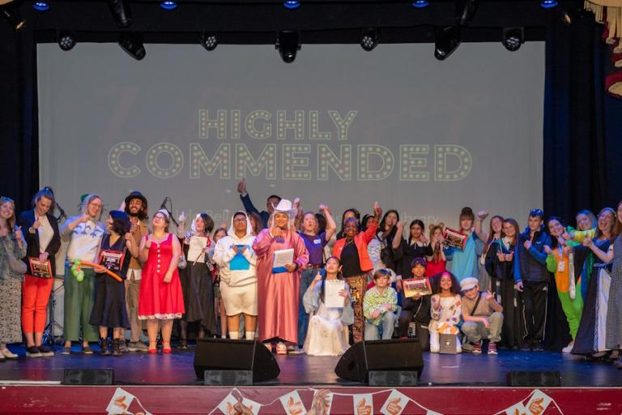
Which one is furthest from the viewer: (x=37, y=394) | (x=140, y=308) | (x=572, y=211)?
(x=572, y=211)

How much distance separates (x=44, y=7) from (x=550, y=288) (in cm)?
654

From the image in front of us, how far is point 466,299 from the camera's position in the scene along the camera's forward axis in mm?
8477

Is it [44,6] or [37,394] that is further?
[44,6]

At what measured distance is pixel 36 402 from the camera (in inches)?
206

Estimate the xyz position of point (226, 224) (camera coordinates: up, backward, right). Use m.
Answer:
(-0.21, -10.04, -1.06)

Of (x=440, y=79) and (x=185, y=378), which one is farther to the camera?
(x=440, y=79)

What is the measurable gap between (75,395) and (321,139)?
5620 mm

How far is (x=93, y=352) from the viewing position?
7.68 metres

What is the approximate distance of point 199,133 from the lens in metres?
10.2

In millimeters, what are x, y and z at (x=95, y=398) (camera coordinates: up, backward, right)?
(-1244, -5215, -1403)

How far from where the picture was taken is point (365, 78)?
1023 centimetres

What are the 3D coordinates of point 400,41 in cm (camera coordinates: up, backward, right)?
(211, -1019, 114)

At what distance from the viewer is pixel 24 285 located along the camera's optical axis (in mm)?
7508

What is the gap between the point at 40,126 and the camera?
1012 centimetres

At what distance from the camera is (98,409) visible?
5.21 m

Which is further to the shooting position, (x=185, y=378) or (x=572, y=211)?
(x=572, y=211)

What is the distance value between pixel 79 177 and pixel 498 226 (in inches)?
205

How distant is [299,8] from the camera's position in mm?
9367

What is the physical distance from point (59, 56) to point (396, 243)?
4.92m

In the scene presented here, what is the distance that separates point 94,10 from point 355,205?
12.8 feet

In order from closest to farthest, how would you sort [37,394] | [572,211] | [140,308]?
[37,394], [140,308], [572,211]

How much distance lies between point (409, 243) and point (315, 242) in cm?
145
